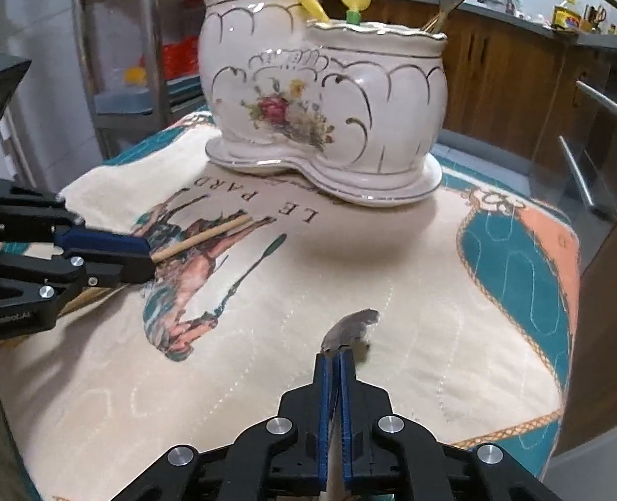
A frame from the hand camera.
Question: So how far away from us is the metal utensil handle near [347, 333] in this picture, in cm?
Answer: 13.1

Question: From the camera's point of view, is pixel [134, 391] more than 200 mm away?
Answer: No

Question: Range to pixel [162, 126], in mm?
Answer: 550

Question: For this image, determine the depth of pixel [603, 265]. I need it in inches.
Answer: 15.4

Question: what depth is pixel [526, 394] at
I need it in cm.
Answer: 10.7

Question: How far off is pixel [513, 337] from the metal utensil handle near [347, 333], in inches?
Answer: 3.4

